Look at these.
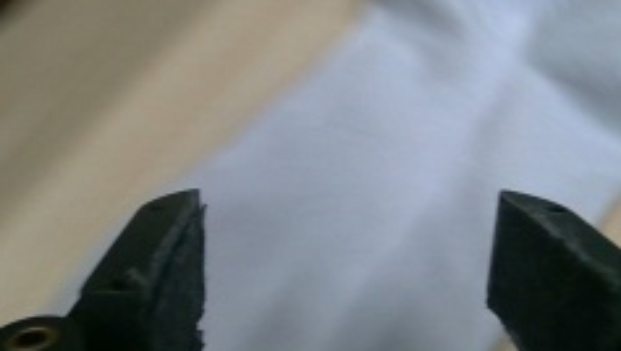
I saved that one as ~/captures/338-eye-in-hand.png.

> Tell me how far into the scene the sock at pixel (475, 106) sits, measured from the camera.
15.4 centimeters
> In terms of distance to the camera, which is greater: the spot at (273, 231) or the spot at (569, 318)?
the spot at (273, 231)
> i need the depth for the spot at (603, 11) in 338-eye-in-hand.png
16.5 centimeters
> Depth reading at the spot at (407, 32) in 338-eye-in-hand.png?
16.5 centimeters
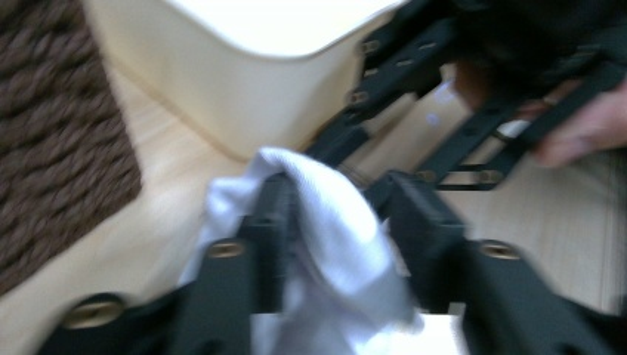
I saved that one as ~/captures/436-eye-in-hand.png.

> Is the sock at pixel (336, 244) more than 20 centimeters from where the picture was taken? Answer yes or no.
no
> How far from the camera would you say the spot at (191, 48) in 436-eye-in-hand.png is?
14.0 centimeters
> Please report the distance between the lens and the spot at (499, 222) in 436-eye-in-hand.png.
19.8 centimeters
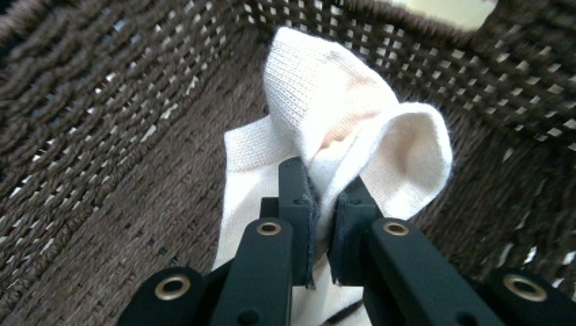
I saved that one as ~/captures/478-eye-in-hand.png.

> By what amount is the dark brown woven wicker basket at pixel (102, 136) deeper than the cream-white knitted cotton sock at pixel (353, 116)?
7.6 centimeters
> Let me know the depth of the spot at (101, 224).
21.3 centimeters
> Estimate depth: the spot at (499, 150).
19.0 centimeters
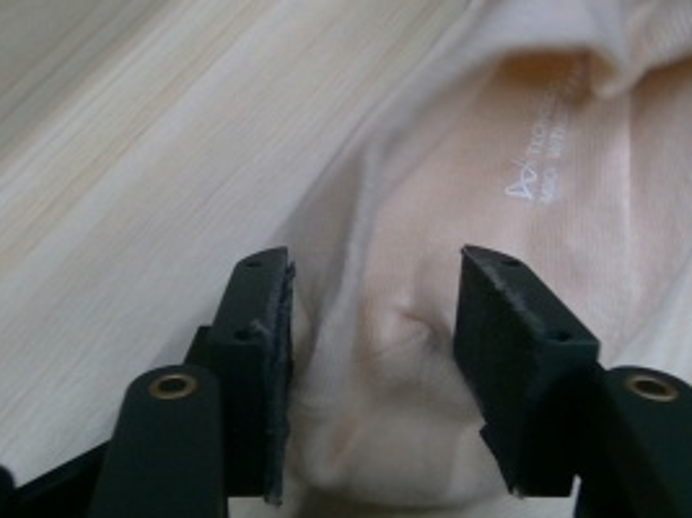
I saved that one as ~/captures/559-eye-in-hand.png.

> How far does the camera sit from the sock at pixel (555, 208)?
12.6 centimeters
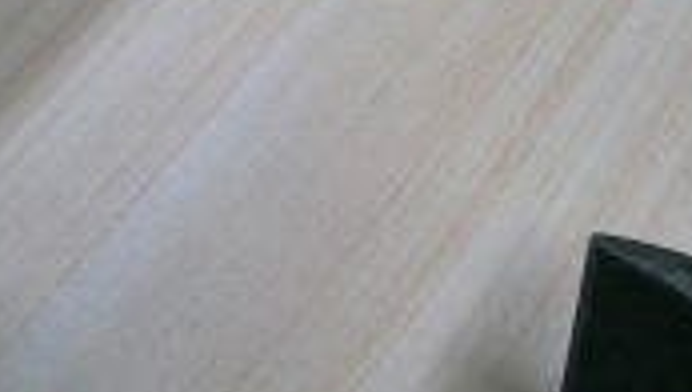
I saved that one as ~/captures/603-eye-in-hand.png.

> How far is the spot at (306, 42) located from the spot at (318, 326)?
4.6 centimeters
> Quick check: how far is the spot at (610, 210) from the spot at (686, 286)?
5.1 centimeters
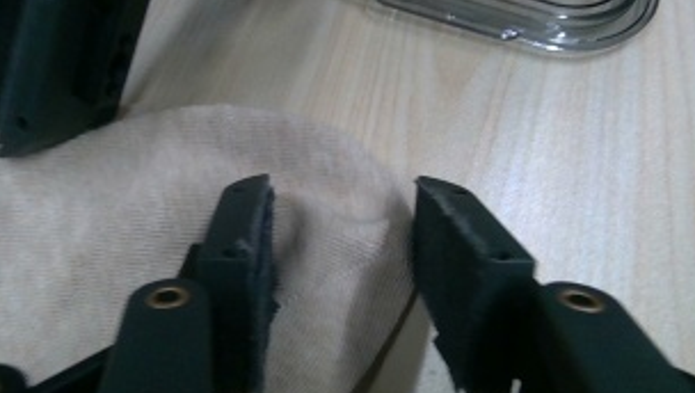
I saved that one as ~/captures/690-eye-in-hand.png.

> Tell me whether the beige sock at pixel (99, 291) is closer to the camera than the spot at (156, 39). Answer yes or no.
yes
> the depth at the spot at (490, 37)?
14.6 centimeters
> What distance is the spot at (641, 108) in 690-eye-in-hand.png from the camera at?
14.1 centimeters
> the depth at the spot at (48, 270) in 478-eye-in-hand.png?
20.7 centimeters
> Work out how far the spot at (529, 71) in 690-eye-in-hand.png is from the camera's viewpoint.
14.2 centimeters
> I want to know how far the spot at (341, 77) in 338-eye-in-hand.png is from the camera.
15.9 centimeters
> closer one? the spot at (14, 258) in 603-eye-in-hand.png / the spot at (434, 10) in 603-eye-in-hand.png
the spot at (14, 258) in 603-eye-in-hand.png
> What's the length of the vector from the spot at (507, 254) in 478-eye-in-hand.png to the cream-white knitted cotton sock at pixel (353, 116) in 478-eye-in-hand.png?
13.8 centimeters
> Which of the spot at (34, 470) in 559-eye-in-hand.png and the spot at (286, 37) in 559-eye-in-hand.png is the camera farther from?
the spot at (286, 37) in 559-eye-in-hand.png
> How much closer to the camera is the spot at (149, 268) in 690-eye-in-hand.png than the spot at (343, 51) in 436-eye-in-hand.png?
5.8 centimeters
